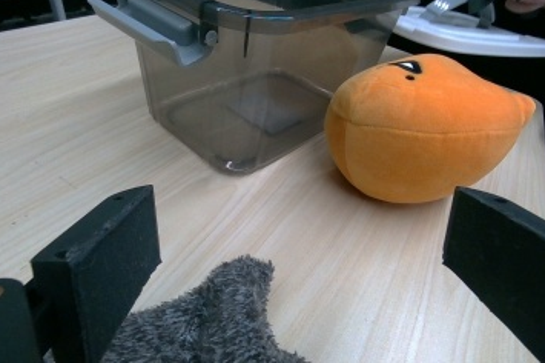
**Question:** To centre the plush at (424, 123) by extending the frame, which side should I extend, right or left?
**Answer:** right

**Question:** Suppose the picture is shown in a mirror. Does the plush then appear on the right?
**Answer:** no

